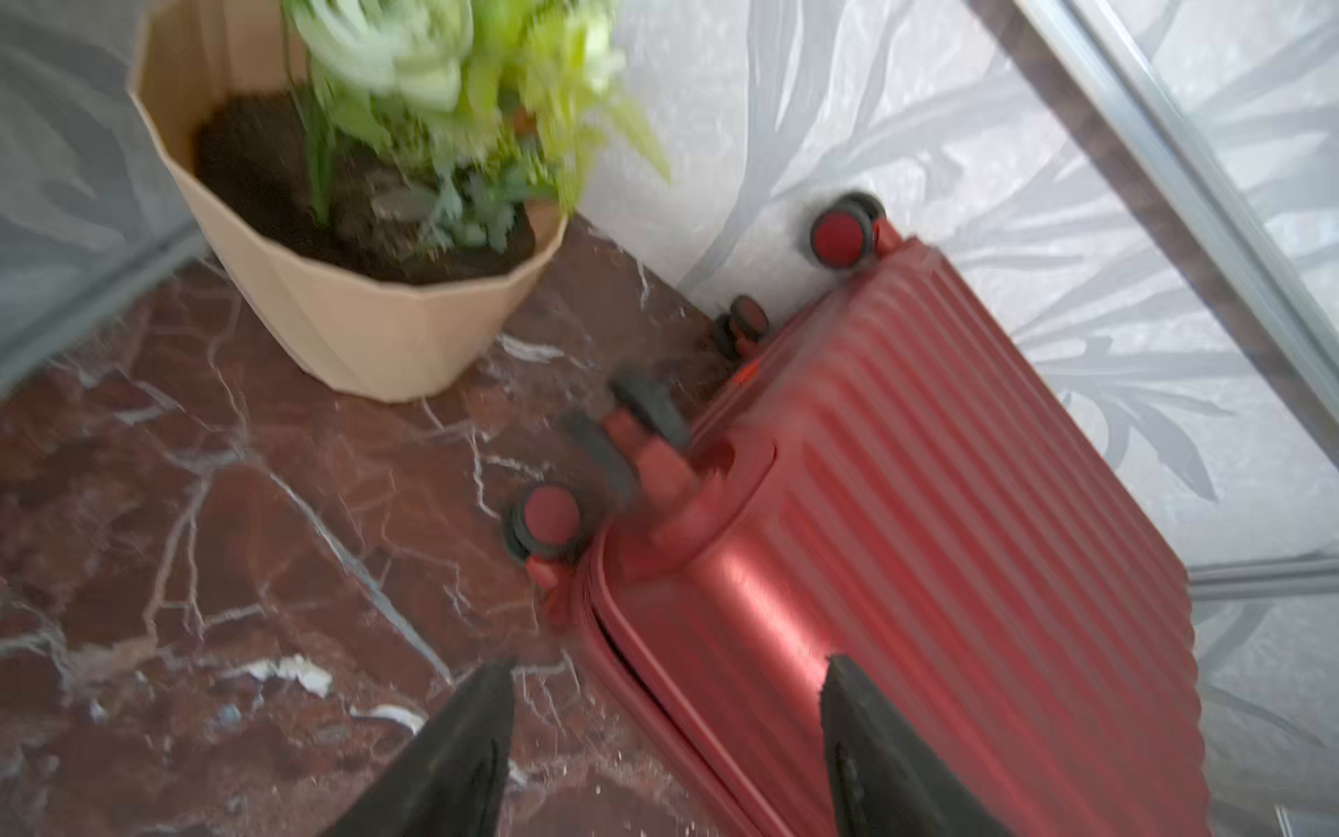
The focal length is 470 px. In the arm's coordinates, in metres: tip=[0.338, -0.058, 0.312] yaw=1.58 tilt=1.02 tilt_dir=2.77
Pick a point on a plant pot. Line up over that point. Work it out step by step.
Plant pot: at (348, 318)
Going straight down, the gripper lands at: (442, 661)
Offset right in the image: about -0.093 m
Offset up in the image: about 0.149 m
Image right, in the arm's axes = (cos(yaw), sin(yaw)) = (cos(1.58), sin(1.58)) = (-0.009, 1.000)
Image up, in the arm's axes = (-sin(yaw), cos(yaw)) = (-1.000, -0.009)
Move = offset right * image right + offset up * image up = -0.093 * (-0.009, 1.000) + 0.149 * (-1.000, -0.009) = (-0.148, -0.094) m
Goal = tip + move = (0.338, -0.058) + (-0.148, -0.094) = (0.190, -0.152) m
Distance to move = sqrt((-0.148)^2 + (-0.094)^2) = 0.175 m
Lined up to begin with (within 0.02 m)? 0.175 >= 0.02, so no
